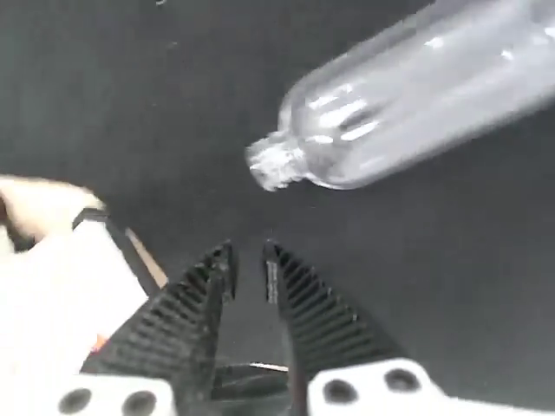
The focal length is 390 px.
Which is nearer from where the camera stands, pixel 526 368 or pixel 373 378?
pixel 373 378

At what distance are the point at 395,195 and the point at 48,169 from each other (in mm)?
155

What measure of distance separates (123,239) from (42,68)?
82mm

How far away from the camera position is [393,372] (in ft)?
0.260

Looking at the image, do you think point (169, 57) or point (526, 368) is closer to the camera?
point (169, 57)

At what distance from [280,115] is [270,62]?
21mm

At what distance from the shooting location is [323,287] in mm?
110

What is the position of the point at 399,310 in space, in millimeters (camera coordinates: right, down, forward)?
(66, 56, 206)

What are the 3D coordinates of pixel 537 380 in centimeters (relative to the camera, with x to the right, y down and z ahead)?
(15.3, 10.3, 22.6)

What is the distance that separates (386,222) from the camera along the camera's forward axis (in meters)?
0.183

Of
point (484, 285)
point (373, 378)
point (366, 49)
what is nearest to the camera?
point (373, 378)

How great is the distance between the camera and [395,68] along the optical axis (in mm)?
141

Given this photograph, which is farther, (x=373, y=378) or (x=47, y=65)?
(x=47, y=65)

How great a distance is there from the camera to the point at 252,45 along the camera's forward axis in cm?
14.9

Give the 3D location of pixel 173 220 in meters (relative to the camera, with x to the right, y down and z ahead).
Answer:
(-0.047, 0.008, 0.186)

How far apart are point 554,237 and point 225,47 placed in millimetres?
170

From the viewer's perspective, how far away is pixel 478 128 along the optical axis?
0.161 m

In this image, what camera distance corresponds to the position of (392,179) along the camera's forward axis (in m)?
0.173

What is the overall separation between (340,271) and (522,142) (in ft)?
0.319

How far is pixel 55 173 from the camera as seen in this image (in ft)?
0.581

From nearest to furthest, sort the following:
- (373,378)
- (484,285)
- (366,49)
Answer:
(373,378), (366,49), (484,285)

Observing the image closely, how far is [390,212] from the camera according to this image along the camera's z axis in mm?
180

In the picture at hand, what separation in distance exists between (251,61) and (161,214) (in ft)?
0.266
